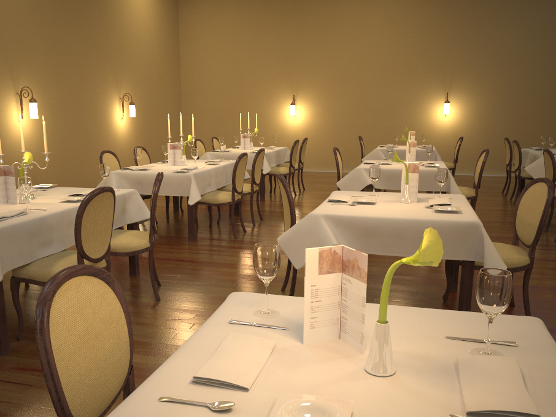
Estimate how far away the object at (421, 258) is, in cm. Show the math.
Edge pixels: (430, 228), (370, 374)
Physical span ≈ 37.4 cm
Span in the image = sqrt((430 - 370)^2 + (374 - 228)^2) = 158 px
Focal length ≈ 540 px
Depth = focal length * physical span / span in the image = 540 * 37.4 / 158 = 127.8 cm
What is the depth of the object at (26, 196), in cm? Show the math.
Edge pixels: (22, 177), (27, 211)
Physical span ≈ 22.5 cm
Span in the image = sqrt((27 - 22)^2 + (211 - 177)^2) = 34 px
Depth = focal length * physical span / span in the image = 540 * 22.5 / 34 = 357.4 cm
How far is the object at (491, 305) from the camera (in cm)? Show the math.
Edge pixels: (496, 268), (489, 355)
Physical span ≈ 22.6 cm
Span in the image = sqrt((496 - 489)^2 + (355 - 268)^2) = 87 px
Depth = focal length * physical span / span in the image = 540 * 22.6 / 87 = 140.3 cm
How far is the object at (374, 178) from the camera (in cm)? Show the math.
Edge pixels: (374, 164), (374, 194)
Physical span ≈ 23.6 cm
Span in the image = 194 - 164 = 30 px
Depth = focal length * physical span / span in the image = 540 * 23.6 / 30 = 424.8 cm
